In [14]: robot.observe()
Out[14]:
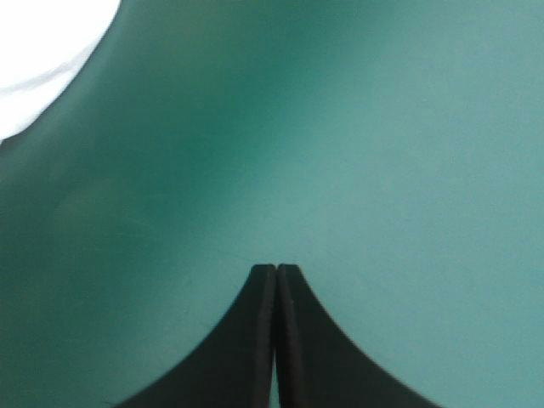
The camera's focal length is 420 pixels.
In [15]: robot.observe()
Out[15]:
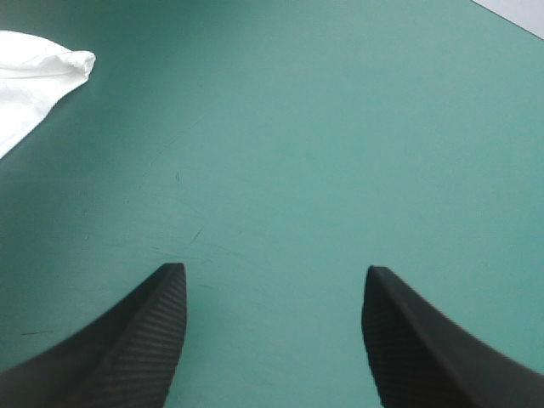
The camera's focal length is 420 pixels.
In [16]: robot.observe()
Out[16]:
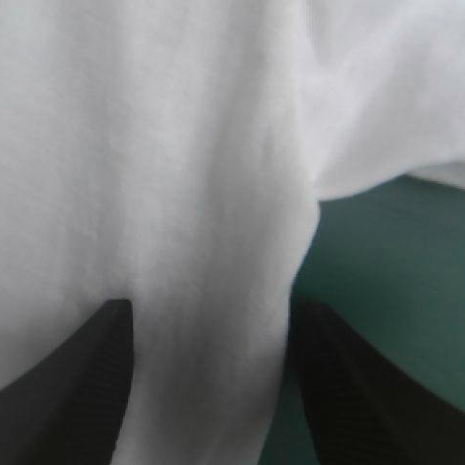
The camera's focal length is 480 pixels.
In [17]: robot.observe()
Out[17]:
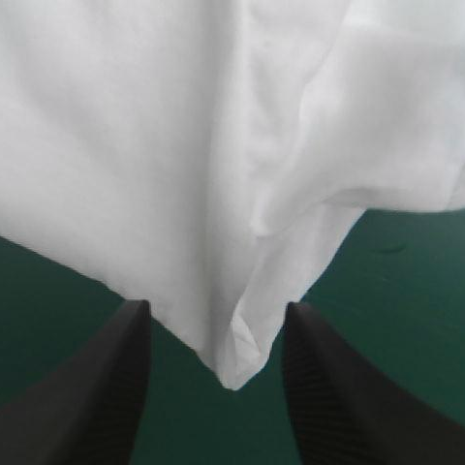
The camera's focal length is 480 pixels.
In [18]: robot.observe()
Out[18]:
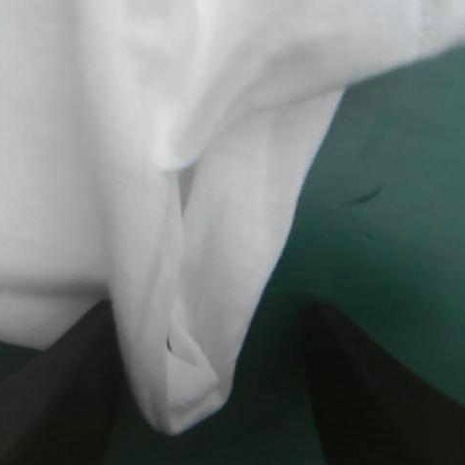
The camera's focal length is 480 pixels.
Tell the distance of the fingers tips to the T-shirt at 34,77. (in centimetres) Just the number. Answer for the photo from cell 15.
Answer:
34.0
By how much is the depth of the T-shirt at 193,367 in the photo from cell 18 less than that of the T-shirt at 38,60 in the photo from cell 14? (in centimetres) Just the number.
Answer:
23.6
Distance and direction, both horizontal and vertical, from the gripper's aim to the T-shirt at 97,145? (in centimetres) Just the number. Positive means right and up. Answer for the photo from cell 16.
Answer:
[-3.0, +4.6]
